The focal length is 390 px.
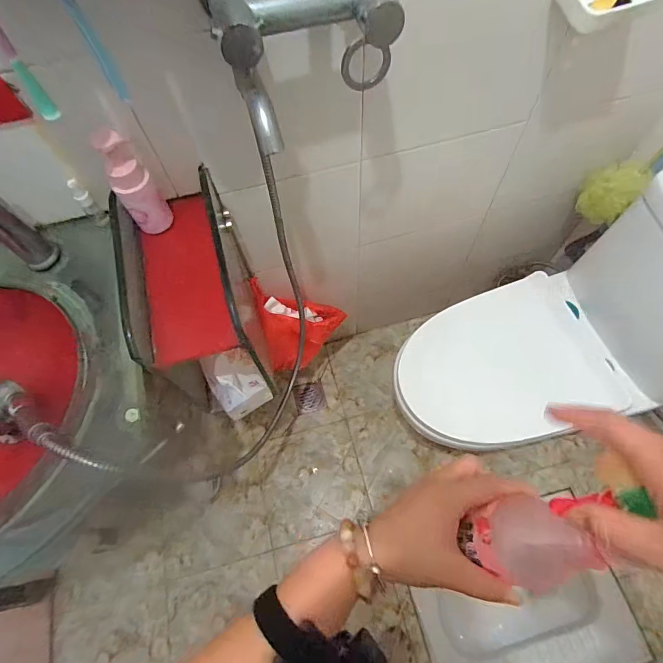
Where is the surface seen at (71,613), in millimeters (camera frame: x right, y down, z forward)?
(-671, 728, 1017)

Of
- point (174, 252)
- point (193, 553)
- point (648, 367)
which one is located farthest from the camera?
point (193, 553)

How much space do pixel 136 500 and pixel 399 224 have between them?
1.001m

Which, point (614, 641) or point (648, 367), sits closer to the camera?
point (648, 367)

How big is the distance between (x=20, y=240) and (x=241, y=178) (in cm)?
36.1

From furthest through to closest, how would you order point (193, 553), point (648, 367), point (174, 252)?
point (193, 553), point (174, 252), point (648, 367)

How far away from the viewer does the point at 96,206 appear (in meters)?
0.643

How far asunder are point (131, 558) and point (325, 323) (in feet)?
2.711

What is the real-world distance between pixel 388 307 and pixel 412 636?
2.997 feet

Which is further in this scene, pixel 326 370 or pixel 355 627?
pixel 326 370

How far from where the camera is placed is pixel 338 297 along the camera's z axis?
3.780 feet

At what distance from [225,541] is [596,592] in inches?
39.82

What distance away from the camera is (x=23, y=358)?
0.779 m

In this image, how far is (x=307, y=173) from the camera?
706 mm

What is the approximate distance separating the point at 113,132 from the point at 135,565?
107.6cm

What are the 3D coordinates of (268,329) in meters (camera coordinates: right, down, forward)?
(-0.144, -0.005, 0.902)

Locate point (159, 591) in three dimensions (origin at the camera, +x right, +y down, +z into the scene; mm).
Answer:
(-470, 710, 1075)

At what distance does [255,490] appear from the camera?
1.172 metres

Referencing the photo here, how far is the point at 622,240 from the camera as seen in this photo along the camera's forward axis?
2.712ft

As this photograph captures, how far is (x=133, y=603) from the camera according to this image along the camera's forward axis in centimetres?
104.5

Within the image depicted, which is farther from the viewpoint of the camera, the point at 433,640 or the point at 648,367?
the point at 433,640

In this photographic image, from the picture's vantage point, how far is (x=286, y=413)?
1271 millimetres

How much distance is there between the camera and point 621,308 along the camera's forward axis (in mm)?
852
